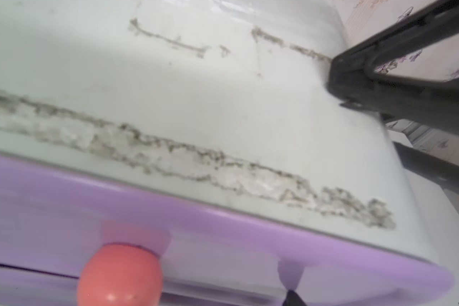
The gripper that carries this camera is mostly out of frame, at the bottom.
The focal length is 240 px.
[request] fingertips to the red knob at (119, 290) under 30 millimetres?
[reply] nope
